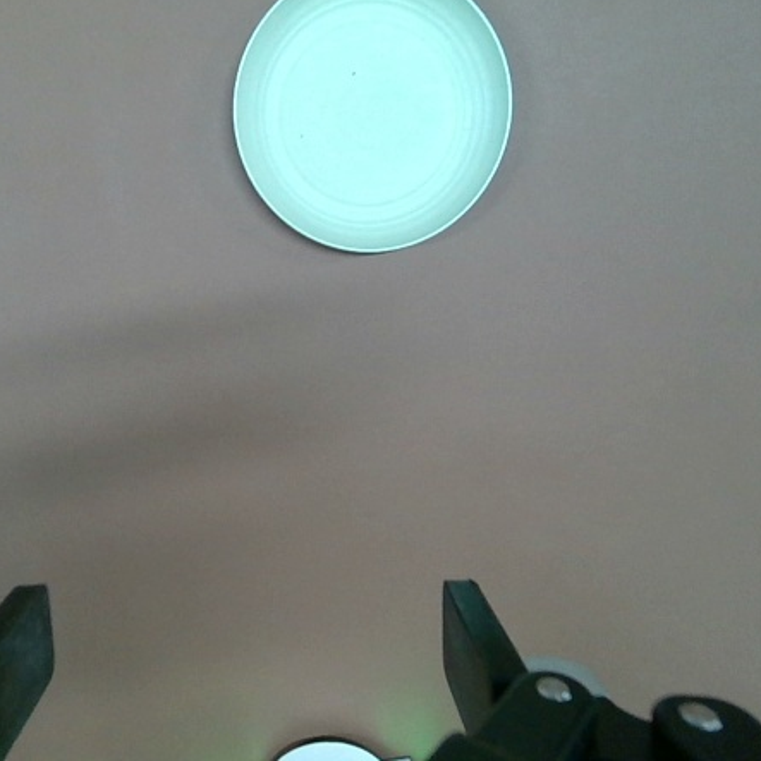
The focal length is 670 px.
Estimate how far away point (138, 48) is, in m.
0.543
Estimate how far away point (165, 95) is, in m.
0.551
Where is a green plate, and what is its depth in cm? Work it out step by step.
Location: (373, 103)
Edge pixels: (270, 207), (474, 3)
Span in pixels = √((474 − 270)² + (207 − 3)²) = 288 px
Physical span ≈ 22.8 cm
Depth = focal length × physical span ÷ span in pixels = 670 × 22.8 ÷ 288 = 53.0 cm
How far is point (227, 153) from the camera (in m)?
0.562
